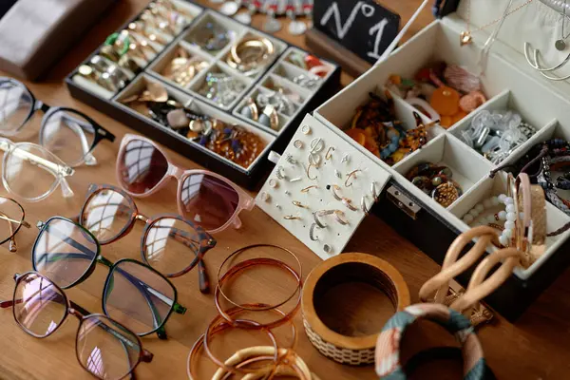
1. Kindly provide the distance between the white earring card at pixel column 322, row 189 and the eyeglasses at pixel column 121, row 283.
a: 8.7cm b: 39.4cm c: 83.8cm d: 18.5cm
d: 18.5cm
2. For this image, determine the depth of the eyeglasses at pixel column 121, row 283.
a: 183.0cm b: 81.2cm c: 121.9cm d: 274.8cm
b: 81.2cm
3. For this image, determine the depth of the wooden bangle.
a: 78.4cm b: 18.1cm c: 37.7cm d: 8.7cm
a: 78.4cm
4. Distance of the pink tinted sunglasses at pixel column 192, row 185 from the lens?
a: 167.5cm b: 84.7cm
b: 84.7cm
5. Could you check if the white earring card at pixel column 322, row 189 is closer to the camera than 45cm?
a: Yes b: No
b: No
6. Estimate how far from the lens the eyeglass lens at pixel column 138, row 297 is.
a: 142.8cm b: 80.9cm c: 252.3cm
b: 80.9cm
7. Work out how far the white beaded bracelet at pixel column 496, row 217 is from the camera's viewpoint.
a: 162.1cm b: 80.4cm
b: 80.4cm
